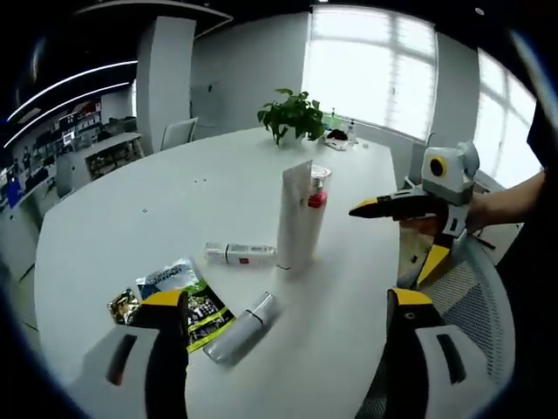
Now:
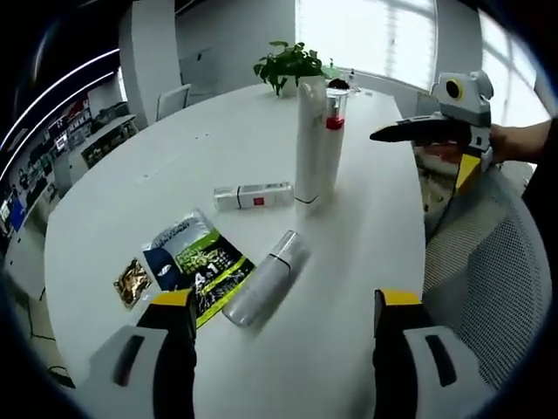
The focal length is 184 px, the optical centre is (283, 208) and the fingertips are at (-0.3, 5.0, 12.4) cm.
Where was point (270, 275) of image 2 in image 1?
[246, 327]
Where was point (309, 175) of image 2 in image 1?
[289, 248]
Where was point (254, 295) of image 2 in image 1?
[230, 340]
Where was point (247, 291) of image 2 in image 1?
[225, 336]
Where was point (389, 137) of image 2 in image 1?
[367, 213]
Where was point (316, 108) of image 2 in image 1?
[297, 194]
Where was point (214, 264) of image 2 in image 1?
[199, 309]
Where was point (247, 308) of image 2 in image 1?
[223, 349]
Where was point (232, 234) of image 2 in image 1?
[218, 286]
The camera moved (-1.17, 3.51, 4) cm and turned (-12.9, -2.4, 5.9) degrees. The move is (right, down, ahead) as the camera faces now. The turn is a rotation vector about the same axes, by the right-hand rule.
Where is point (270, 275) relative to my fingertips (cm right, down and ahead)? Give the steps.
Same point in image 1: (246, 327)
Lens distortion: too large to triangulate
Depth ≈ 17.9 cm
Right of the camera ≈ -1.2 cm
Down from the camera ≈ 6.8 cm
Offset = (right, down, depth) - fingertips = (-1.2, 6.8, 17.9) - (-0.3, 5.0, 12.4) = (-0.9, 1.8, 5.5) cm
Between the fingers? no
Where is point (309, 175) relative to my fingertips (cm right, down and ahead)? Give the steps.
Same point in image 1: (289, 248)
Lens distortion: small
Corrected for the turn = (289, 248) rotated by (12.9, 2.4, -5.9) degrees = (298, 205)
Shift in y = 205 - 175 = 30 px
Pixels from centre = 205 - 208 = -3 px
Depth = (focal length * move down - pixels from centre * move ahead) / shift = (184 * 3.51 - (-3) * 4) / 30 = (645.84 - (-12)) / 30 = 657.84 / 30 = 21.9 cm
Right of the camera = (x - centre x) * depth / focal length = (309 - 283) * 21.9 / 184 = 3.1 cm
Down from the camera = (y - centre y) * depth / focal length = (175 - 208) * 21.9 / 184 = -3.9 cm
Offset = (right, down, depth) - fingertips = (3.1, -3.9, 21.9) - (-0.3, 5.0, 12.4) = (3.4, -8.9, 9.5) cm
Between the fingers? no
